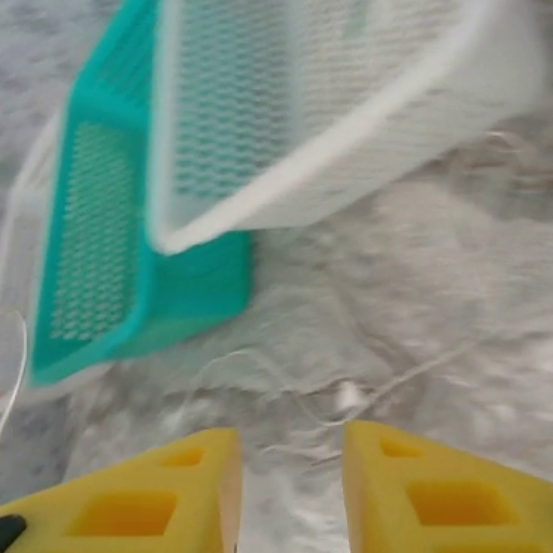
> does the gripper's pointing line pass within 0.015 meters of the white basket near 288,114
no
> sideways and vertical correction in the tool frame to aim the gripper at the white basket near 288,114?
right 0.003 meters / down 0.036 meters
